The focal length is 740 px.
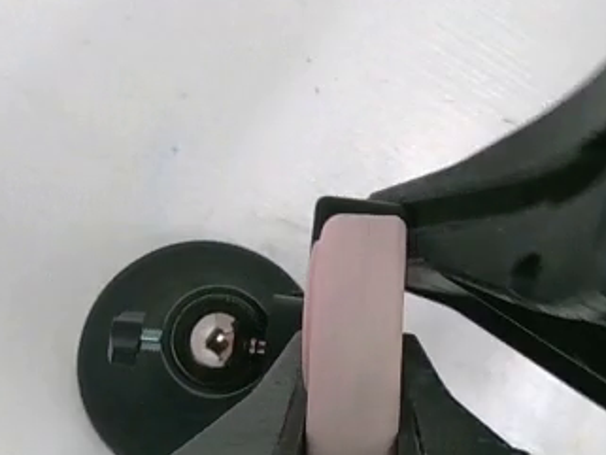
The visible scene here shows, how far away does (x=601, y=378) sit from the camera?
0.512ft

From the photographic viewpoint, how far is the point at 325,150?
0.36 m

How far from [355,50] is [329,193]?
0.07 meters

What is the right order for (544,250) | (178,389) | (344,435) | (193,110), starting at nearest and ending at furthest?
(344,435)
(544,250)
(178,389)
(193,110)

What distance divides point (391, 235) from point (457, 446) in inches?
1.32

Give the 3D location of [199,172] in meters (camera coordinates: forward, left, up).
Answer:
(0.354, 0.048, 0.025)

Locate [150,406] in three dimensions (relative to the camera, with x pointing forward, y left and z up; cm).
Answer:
(33.0, 6.7, -8.0)

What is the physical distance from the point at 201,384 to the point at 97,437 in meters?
0.05

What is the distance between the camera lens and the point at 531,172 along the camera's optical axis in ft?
0.46

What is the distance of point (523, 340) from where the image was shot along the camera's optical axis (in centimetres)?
17.2

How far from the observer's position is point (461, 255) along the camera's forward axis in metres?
0.16

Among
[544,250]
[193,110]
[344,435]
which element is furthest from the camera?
[193,110]

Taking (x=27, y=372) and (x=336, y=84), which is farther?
(x=336, y=84)

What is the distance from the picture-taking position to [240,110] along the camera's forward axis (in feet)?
1.18

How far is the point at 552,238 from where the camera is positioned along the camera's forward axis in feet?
0.44

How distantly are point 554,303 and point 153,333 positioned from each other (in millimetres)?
237

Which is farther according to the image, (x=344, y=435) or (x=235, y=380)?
(x=235, y=380)

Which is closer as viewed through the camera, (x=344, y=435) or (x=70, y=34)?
(x=344, y=435)

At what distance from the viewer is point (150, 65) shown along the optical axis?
0.36 m

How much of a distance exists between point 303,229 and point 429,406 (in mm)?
255

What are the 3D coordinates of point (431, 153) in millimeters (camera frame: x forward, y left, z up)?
(360, -63, 36)

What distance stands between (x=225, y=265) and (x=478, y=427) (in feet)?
0.84

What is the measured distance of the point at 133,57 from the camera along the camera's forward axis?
360 mm
